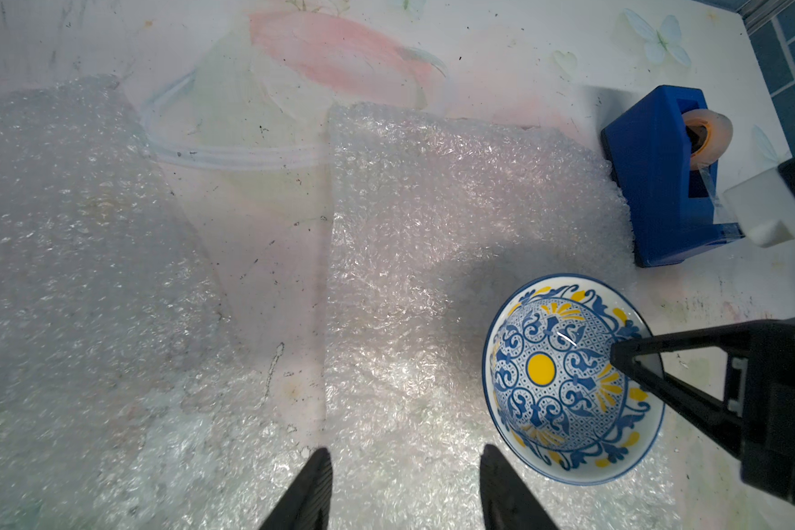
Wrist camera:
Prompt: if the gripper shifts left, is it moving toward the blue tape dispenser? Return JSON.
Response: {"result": false}

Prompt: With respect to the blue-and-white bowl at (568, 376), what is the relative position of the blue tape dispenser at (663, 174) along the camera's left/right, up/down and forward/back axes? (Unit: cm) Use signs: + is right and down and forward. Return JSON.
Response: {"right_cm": 11.9, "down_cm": -16.1, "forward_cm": 5.5}

